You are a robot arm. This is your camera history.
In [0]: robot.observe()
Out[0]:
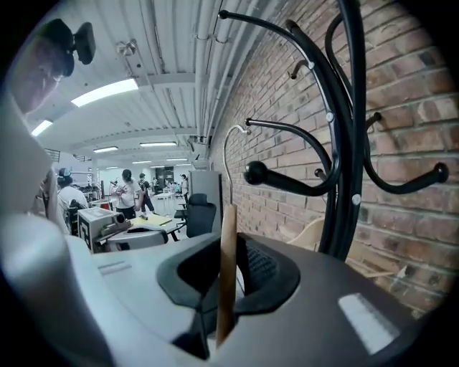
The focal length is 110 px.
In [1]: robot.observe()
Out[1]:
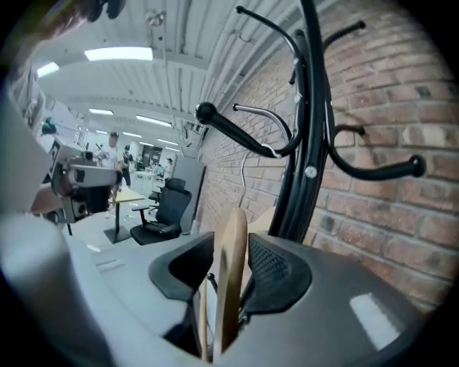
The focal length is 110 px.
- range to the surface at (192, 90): 1.71 m
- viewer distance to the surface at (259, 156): 0.54 m
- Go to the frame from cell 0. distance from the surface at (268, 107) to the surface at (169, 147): 3.73 m
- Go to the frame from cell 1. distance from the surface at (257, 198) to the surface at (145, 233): 1.27 m
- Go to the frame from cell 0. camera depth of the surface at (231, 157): 1.30 m
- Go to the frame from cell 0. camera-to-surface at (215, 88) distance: 1.09 m
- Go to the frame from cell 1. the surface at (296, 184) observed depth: 0.11 m
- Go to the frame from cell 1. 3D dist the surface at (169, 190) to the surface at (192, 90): 1.97 m
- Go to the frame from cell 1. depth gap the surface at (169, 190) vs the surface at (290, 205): 1.26 m
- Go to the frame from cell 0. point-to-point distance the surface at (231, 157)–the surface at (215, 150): 1.35 m
